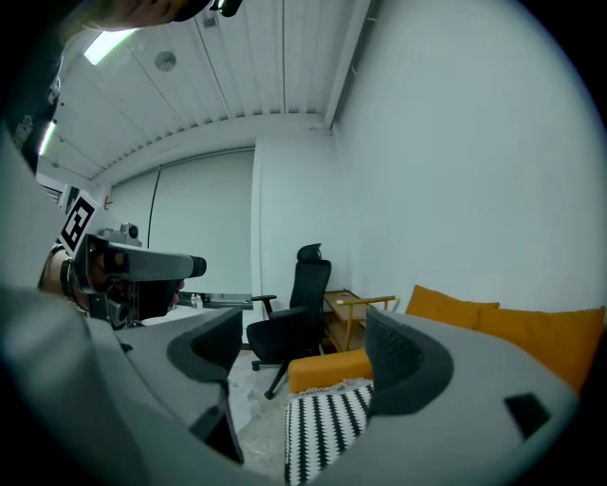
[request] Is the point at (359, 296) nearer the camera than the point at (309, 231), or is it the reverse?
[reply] The point at (359, 296)
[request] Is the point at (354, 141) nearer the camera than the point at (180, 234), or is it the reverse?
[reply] The point at (354, 141)
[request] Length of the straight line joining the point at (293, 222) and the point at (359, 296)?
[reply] Roughly 0.96 metres
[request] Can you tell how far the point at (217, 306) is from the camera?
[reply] Roughly 1.57 metres
